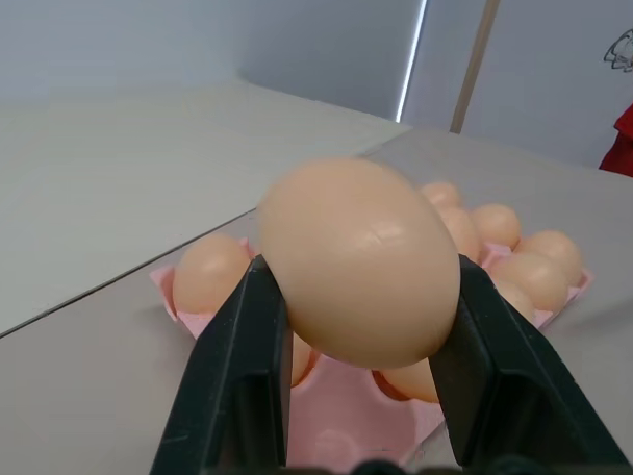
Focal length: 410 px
how far between the spot at pixel [97, 361] and the spot at pixel [464, 235]
(Unit: inches) Digits only.
Answer:
8.0
Let me know the depth of the spot at pixel [97, 361]. (Unit: inches) Digits only.
Answer:
7.0
Need the closer of the spot at pixel [243, 253] and the spot at pixel [464, 235] to the camera.
Answer:
spot at pixel [243, 253]
Estimate how far from the lens the spot at pixel [208, 327] is. (Unit: inches) Digits only.
Answer:
2.8
In this photo, does the spot at pixel [430, 226] lie less than 5.2 inches from the point the shot was taken from? (yes/no)
Answer:
Yes
Straight-line distance, the spot at pixel [393, 324] to the spot at pixel [495, 448], in inches? Digits only.
Answer:
1.1
